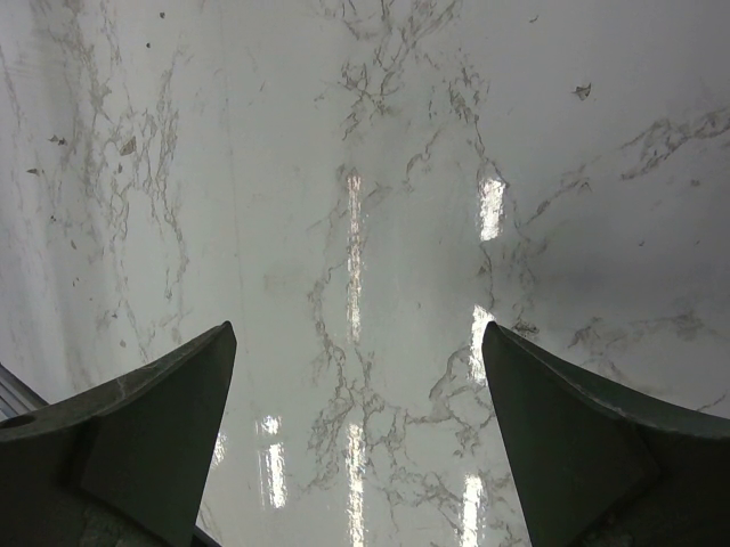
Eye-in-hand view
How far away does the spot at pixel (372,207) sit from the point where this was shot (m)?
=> About 0.191 m from the camera.
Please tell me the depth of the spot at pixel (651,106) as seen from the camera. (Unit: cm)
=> That's 12.5 cm.
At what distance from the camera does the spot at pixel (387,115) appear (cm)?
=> Maybe 17.7 cm.
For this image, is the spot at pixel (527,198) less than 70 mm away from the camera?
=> no
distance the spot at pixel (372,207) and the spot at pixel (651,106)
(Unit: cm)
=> That's roughly 10.4 cm.
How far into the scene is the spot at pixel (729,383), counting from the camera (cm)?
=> The camera is 12.7 cm from the spot at pixel (729,383).
